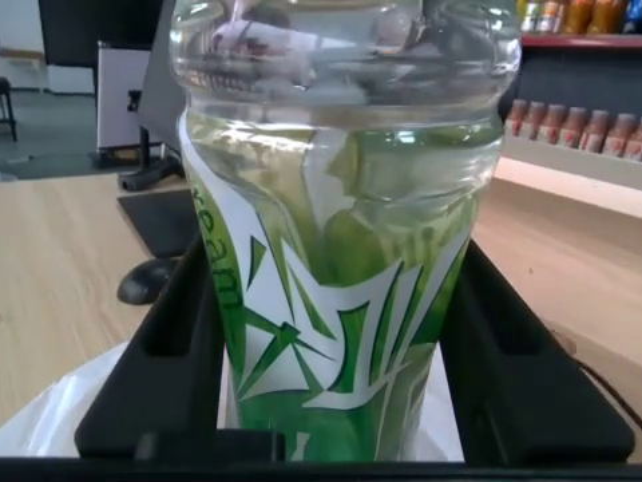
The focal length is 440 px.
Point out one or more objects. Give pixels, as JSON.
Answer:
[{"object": "bottle", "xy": [339, 268]}]

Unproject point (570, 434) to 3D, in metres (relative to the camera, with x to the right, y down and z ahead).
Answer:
(0.036, 0.028, 0.066)

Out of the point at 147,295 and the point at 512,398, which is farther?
the point at 147,295

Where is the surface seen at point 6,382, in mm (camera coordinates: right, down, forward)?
(-258, 116, 341)

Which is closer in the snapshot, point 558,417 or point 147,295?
point 558,417

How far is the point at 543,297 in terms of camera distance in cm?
47.0

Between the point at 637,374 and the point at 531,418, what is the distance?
440 mm

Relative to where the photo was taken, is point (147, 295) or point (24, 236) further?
point (24, 236)

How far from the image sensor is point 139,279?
0.472 meters

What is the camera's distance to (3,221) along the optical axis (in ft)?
2.028

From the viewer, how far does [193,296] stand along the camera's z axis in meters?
0.092

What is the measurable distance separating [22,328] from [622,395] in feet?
1.814

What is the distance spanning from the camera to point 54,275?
0.501 m

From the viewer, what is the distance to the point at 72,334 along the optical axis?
1.348 feet

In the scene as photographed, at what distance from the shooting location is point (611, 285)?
432mm

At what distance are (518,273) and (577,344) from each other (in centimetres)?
8.8

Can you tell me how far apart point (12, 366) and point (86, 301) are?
0.114m

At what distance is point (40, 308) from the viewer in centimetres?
43.8
